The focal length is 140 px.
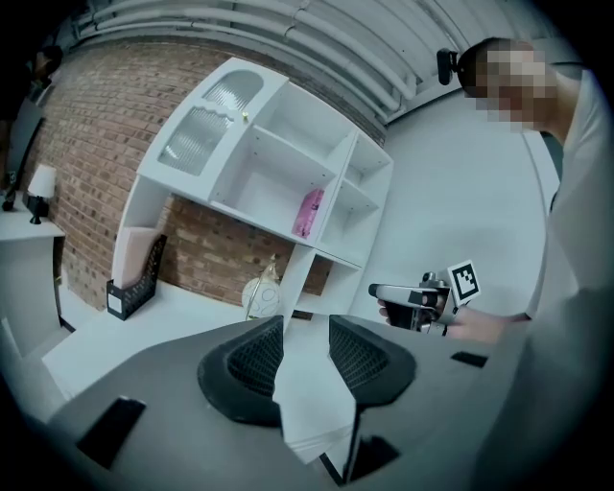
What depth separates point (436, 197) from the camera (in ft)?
2.088

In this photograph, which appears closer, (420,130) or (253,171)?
(253,171)

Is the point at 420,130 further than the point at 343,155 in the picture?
Yes

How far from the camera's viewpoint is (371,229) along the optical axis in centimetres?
70.9

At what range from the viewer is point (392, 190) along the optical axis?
0.910 meters

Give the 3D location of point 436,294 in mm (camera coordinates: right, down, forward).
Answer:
(214, 84, 188)

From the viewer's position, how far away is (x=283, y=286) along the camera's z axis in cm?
70.9

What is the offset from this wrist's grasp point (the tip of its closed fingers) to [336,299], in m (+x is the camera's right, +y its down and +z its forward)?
(0.145, 0.247, 0.641)

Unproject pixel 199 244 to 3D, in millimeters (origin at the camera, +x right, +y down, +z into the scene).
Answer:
(-565, -2, 649)

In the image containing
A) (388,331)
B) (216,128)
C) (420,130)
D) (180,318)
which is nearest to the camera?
(388,331)

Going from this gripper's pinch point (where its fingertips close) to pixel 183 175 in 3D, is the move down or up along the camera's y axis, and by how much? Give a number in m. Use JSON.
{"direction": "up", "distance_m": 0.273}

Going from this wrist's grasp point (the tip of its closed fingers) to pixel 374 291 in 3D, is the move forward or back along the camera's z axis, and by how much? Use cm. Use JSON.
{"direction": "forward", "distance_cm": 13.2}

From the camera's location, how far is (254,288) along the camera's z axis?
16.24 inches

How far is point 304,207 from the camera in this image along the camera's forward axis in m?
0.701

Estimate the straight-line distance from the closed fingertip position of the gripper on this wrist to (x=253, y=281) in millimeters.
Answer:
386

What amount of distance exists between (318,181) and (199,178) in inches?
20.41

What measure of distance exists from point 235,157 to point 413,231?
0.932 metres

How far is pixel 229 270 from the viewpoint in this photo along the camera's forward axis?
727 mm

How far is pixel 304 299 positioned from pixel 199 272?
57.6 centimetres

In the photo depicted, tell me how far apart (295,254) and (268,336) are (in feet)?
2.034

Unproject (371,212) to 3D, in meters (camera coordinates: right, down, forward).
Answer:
(0.344, -0.174, 0.738)

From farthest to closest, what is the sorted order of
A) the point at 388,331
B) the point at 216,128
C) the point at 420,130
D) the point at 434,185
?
the point at 420,130 > the point at 434,185 > the point at 216,128 > the point at 388,331

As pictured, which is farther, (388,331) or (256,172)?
(256,172)

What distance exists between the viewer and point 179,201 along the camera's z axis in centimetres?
58.6

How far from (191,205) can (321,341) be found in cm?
99.7

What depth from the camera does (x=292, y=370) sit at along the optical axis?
47.7 centimetres

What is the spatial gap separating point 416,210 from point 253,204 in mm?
908
